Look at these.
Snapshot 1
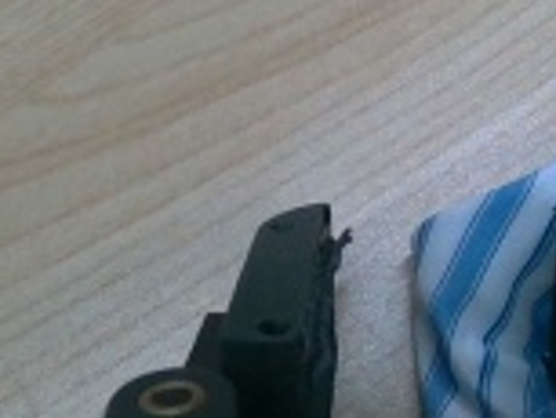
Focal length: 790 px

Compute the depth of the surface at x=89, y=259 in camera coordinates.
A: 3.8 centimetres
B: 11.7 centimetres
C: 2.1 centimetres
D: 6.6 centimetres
B: 11.7 centimetres
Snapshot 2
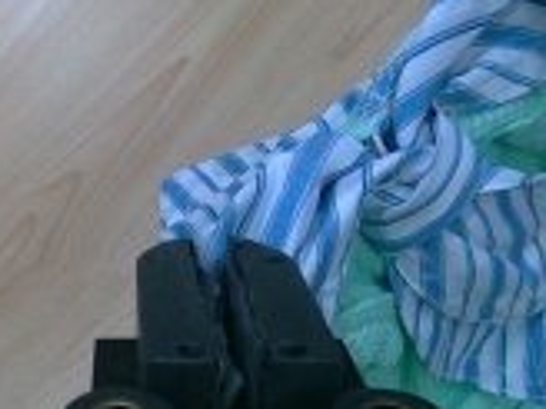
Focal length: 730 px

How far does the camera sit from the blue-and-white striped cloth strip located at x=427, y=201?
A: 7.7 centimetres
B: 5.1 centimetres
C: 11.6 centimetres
C: 11.6 centimetres
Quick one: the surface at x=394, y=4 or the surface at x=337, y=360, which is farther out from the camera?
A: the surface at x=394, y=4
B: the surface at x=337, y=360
A: the surface at x=394, y=4
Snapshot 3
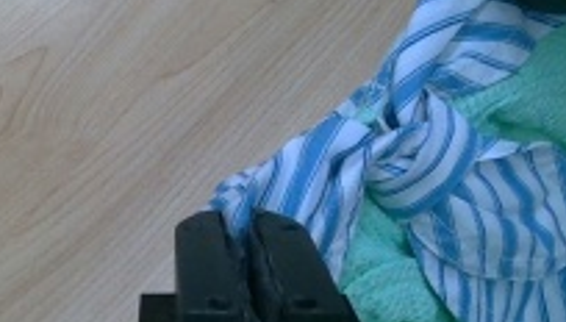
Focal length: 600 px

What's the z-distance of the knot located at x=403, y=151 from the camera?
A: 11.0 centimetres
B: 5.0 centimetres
A: 11.0 centimetres
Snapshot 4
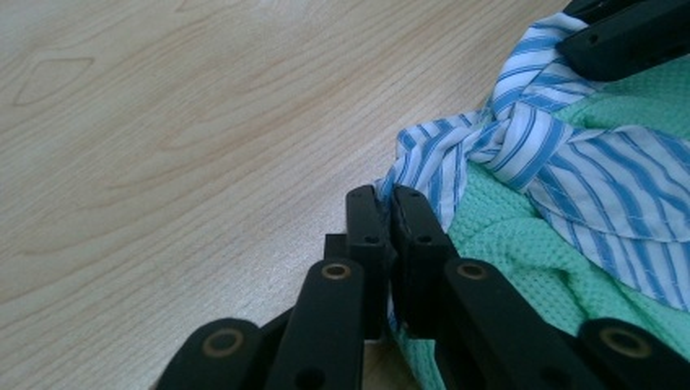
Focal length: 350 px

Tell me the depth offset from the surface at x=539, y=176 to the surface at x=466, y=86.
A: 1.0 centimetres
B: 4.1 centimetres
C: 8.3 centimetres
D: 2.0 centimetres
B: 4.1 centimetres
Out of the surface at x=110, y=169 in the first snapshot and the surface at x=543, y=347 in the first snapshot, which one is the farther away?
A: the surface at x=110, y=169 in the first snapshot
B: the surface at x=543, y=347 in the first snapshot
A: the surface at x=110, y=169 in the first snapshot
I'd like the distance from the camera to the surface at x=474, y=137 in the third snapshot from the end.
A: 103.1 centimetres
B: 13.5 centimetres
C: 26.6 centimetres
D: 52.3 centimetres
B: 13.5 centimetres
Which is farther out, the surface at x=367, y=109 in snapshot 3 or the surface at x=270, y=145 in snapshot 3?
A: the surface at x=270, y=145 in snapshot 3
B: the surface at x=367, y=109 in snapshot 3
A: the surface at x=270, y=145 in snapshot 3
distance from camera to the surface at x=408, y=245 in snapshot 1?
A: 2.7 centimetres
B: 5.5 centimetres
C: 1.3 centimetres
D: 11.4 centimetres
D: 11.4 centimetres
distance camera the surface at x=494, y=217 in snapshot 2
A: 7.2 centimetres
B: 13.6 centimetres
B: 13.6 centimetres
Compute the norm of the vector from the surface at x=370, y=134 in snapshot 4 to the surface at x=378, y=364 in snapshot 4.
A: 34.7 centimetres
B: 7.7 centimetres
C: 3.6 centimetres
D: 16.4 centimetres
B: 7.7 centimetres
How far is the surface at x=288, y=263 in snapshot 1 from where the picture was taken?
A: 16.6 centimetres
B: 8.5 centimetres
B: 8.5 centimetres
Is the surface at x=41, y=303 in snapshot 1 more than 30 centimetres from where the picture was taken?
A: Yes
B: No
B: No
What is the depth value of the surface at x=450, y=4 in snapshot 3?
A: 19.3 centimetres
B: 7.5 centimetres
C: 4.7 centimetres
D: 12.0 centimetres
D: 12.0 centimetres
